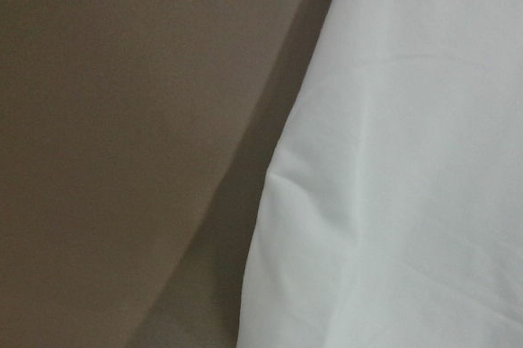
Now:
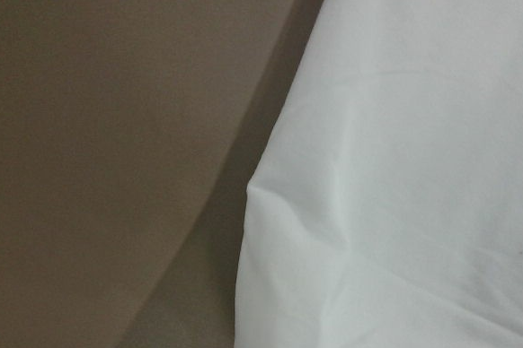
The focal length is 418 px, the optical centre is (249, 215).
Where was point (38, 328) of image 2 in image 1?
[43, 335]
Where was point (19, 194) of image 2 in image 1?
[24, 197]
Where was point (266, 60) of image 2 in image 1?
[277, 58]
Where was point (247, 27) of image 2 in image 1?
[258, 24]
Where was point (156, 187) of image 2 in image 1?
[165, 190]
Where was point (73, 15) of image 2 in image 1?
[79, 13]
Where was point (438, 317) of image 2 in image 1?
[456, 324]
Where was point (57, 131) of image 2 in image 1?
[64, 132]
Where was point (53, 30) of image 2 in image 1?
[59, 28]
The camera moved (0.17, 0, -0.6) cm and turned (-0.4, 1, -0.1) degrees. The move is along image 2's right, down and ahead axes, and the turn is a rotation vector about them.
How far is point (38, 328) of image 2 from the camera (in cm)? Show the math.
Match in image 1: (43, 335)
Lens distortion: small
Without the rotation = (43, 335) rotated by (0.4, -1, 0.1) degrees = (34, 333)
Shift in y = 333 - 328 = 5 px, too small to triangulate
Depth ≈ 17.4 cm
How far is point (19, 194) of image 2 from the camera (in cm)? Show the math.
Match in image 1: (24, 197)
Lens distortion: small
Without the rotation = (24, 197) rotated by (0.4, -1, 0.1) degrees = (14, 193)
Shift in x = 14 - 19 = -5 px, too small to triangulate
Depth ≈ 16.5 cm
